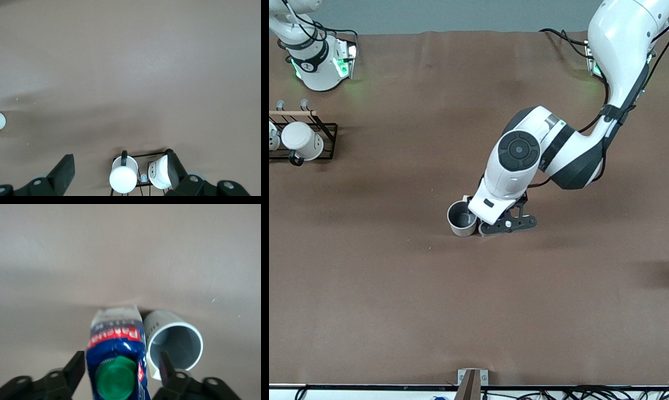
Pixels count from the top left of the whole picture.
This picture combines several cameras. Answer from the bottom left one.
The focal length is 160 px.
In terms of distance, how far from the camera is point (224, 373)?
35.6 cm

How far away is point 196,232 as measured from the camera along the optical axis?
0.294 metres

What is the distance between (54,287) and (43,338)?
0.106m

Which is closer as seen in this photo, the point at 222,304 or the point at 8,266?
the point at 8,266

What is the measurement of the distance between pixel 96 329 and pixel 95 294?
0.132 metres

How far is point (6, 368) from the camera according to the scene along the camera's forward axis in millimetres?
319

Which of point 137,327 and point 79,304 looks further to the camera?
point 79,304

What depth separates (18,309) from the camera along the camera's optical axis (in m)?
0.298

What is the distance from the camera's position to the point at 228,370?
13.99 inches

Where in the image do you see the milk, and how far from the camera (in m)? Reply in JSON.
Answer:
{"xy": [116, 347], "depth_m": 0.150}

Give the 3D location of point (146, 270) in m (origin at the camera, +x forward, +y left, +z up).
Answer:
(0.301, -0.027, 0.063)

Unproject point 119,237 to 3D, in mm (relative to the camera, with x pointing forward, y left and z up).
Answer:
(286, 21, 120)

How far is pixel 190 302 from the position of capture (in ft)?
1.045

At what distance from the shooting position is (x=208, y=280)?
1.024 ft

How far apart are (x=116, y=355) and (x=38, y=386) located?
66mm

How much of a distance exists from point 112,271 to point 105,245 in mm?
50

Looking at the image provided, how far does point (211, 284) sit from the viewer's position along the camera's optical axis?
31.5 cm
